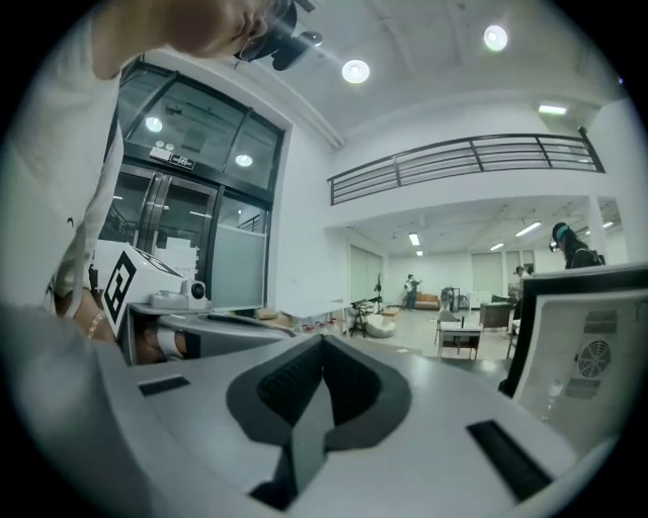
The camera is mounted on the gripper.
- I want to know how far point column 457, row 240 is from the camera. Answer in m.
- Close to 4.185 m.
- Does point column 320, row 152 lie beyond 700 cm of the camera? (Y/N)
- N
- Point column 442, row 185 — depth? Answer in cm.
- Approximately 193.8 cm.
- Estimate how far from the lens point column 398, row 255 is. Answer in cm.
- It's 676.9 cm away.
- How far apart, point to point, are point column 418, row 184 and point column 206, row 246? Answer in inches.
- Roughly 133.0 in in a straight line.
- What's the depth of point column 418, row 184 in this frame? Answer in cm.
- 218.1 cm, roughly.
